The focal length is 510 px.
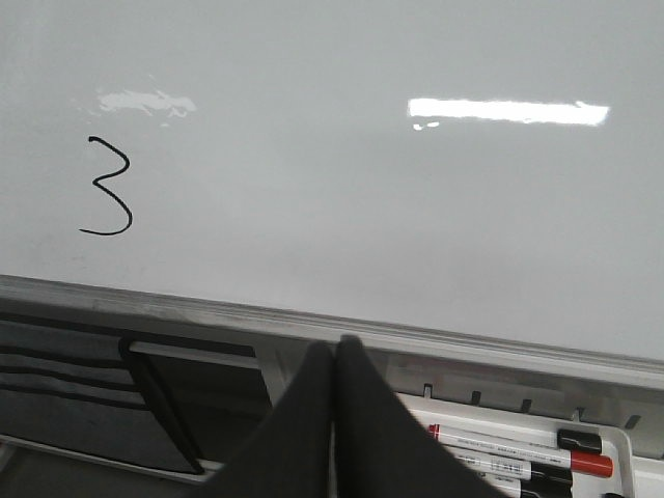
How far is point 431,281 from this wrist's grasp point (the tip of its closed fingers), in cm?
21.7

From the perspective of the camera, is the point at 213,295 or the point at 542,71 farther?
the point at 213,295

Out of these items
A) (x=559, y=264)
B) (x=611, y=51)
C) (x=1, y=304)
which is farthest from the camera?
(x=1, y=304)

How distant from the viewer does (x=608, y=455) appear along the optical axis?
0.42 meters

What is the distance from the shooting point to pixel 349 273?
33.7 cm

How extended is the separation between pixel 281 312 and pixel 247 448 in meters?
0.28

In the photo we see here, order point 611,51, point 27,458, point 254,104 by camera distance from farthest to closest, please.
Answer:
1. point 27,458
2. point 254,104
3. point 611,51

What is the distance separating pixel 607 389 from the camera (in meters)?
0.32

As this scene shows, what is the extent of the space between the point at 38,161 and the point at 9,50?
8.0cm

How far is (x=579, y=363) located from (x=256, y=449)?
0.960 feet

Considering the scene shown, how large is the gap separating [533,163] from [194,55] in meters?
0.22

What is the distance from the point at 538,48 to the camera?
284mm

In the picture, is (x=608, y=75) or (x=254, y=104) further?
(x=254, y=104)

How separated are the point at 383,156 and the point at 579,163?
112 millimetres

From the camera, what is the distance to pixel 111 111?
35.5cm

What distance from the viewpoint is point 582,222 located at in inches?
11.70

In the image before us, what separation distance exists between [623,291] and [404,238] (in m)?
0.13

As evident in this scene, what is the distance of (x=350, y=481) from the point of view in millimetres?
73

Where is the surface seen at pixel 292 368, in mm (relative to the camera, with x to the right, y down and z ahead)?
(-40, 117, 456)

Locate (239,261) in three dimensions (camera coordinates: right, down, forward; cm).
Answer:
(-6.8, 1.7, 35.5)

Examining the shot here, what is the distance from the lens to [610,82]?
0.916 feet

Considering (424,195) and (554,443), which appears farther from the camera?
(554,443)

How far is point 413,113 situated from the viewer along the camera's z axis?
30.7 cm

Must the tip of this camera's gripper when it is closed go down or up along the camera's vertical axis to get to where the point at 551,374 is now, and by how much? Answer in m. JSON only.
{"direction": "down", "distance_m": 0.052}

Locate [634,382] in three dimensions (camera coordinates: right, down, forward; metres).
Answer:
(0.178, 0.086, 0.305)

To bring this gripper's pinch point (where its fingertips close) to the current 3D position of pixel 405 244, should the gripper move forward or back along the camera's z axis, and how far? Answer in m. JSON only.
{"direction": "forward", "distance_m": 0.207}

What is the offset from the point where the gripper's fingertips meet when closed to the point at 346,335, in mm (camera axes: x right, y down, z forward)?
(6, 34, 226)
